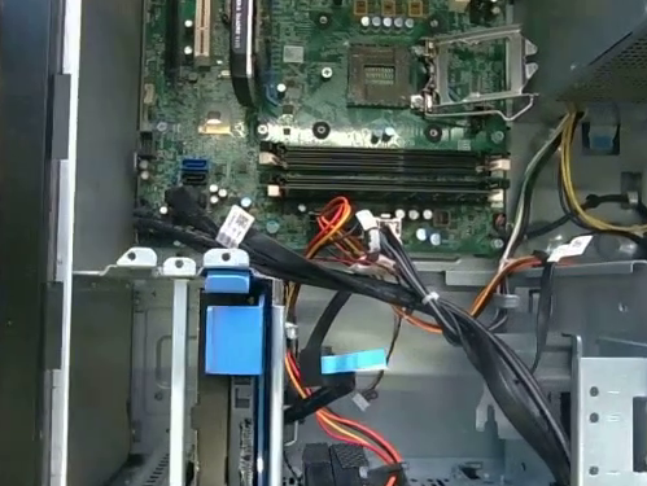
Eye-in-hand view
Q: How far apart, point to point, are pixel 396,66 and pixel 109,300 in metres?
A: about 0.238 meters
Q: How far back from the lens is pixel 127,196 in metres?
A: about 0.315 meters
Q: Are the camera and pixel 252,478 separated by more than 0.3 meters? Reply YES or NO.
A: NO
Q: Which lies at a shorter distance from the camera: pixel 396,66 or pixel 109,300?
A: pixel 109,300
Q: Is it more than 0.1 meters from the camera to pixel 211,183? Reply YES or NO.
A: YES
